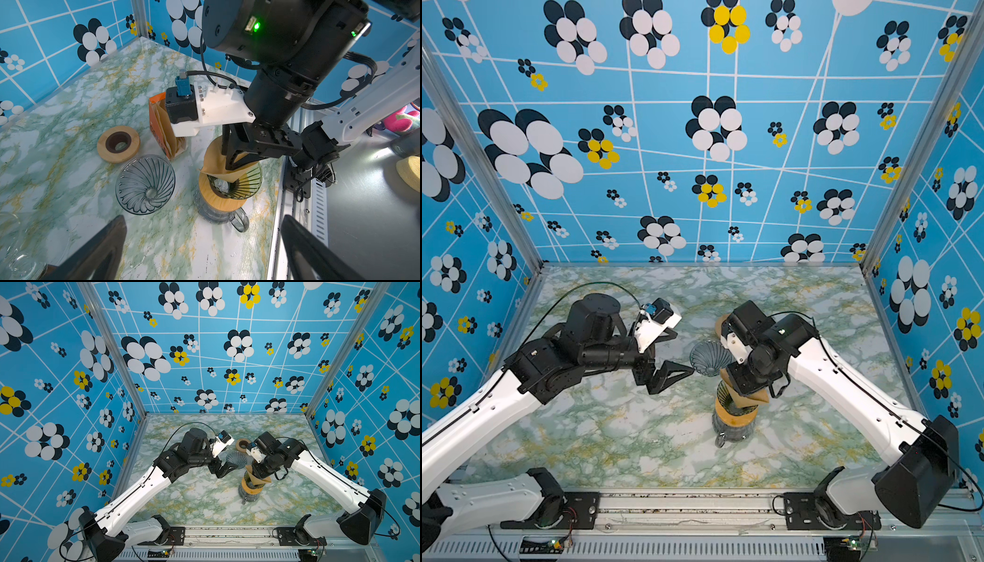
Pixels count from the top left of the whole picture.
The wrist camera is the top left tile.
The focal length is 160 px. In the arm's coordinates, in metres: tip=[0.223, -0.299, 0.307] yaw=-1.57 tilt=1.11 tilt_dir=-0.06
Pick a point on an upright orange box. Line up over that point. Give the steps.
Upright orange box: pixel (156, 128)
Going straight down, the gripper lands at: (183, 249)
Gap right in the picture ≈ -0.086 m
Gap up in the picture ≈ 0.232 m
Picture right, in the arm's axes = (cos(yaw), sin(yaw)) = (cos(-1.57), sin(-1.57)) = (0.001, -1.000)
Picture up, in the arm's axes = (-sin(yaw), cos(yaw)) = (1.000, 0.001)
Move = gap right · picture right + gap up · picture up = -0.086 · (0.001, -1.000) + 0.232 · (1.000, 0.001) = (0.232, 0.086) m
Target = tip + move = (0.223, -0.299) + (0.232, 0.086) = (0.455, -0.213) m
Length of the move = √(0.232² + 0.086²) = 0.247 m
Lined up before moving (within 0.02 m)? 0.247 ≥ 0.02, so no
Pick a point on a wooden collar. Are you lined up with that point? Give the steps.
Wooden collar: pixel (211, 199)
Going straight down, the gripper lands at: (183, 249)
Gap right in the picture ≈ 0.043 m
Gap up in the picture ≈ 0.064 m
Picture right, in the arm's axes = (cos(yaw), sin(yaw)) = (cos(-1.57), sin(-1.57)) = (0.001, -1.000)
Picture up, in the arm's axes = (-sin(yaw), cos(yaw)) = (1.000, 0.001)
Move = gap right · picture right + gap up · picture up = 0.043 · (0.001, -1.000) + 0.064 · (1.000, 0.001) = (0.064, -0.043) m
Target = tip + move = (0.223, -0.299) + (0.064, -0.043) = (0.287, -0.342) m
Length of the move = √(0.064² + (-0.043)²) = 0.077 m
Lined up (within 0.02 m)? 0.077 ≥ 0.02, so no
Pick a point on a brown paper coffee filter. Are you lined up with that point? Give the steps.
Brown paper coffee filter: pixel (216, 157)
Going straight down, the gripper lands at: (183, 249)
Gap right in the picture ≈ 0.040 m
Gap up in the picture ≈ 0.107 m
Picture right, in the arm's axes = (cos(yaw), sin(yaw)) = (cos(-1.57), sin(-1.57)) = (0.001, -1.000)
Picture up, in the arm's axes = (-sin(yaw), cos(yaw)) = (1.000, 0.001)
Move = gap right · picture right + gap up · picture up = 0.040 · (0.001, -1.000) + 0.107 · (1.000, 0.001) = (0.107, -0.040) m
Target = tip + move = (0.223, -0.299) + (0.107, -0.040) = (0.330, -0.339) m
Length of the move = √(0.107² + (-0.040)²) = 0.114 m
Lined up (within 0.02 m)? 0.114 ≥ 0.02, so no
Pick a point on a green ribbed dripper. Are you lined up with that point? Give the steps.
Green ribbed dripper: pixel (248, 181)
Going straight down, the gripper lands at: (183, 249)
Gap right in the picture ≈ 0.101 m
Gap up in the picture ≈ 0.084 m
Picture right, in the arm's axes = (cos(yaw), sin(yaw)) = (cos(-1.57), sin(-1.57)) = (0.001, -1.000)
Picture up, in the arm's axes = (-sin(yaw), cos(yaw)) = (1.000, 0.001)
Move = gap right · picture right + gap up · picture up = 0.101 · (0.001, -1.000) + 0.084 · (1.000, 0.001) = (0.084, -0.101) m
Target = tip + move = (0.223, -0.299) + (0.084, -0.101) = (0.307, -0.400) m
Length of the move = √(0.084² + (-0.101)²) = 0.131 m
Lined up (within 0.02 m)? 0.131 ≥ 0.02, so no
